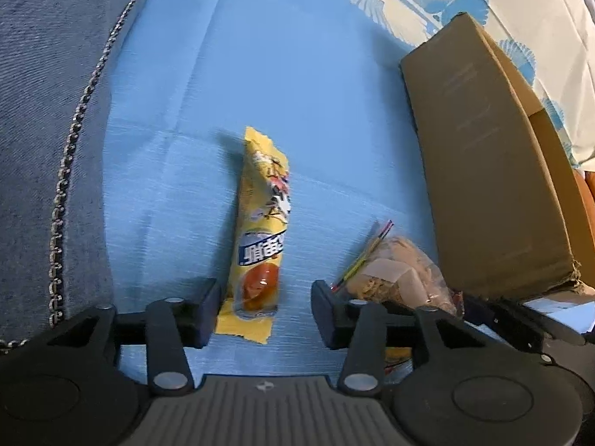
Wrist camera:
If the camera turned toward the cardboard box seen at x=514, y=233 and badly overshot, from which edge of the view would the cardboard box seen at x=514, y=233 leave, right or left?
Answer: left
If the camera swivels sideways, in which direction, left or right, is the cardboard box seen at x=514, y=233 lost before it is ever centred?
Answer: left
